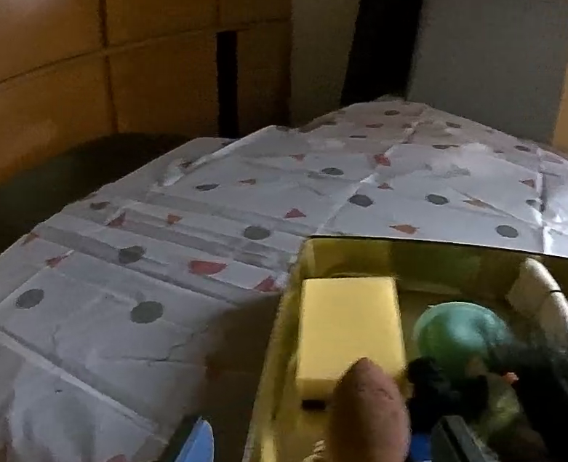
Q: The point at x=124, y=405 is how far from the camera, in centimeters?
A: 27.3
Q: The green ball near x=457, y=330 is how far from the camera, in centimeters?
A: 27.7
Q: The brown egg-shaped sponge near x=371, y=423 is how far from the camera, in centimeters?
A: 19.8
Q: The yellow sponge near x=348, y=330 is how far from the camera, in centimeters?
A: 28.9
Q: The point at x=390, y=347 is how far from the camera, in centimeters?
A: 27.5
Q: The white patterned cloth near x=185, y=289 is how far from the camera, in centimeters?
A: 38.6
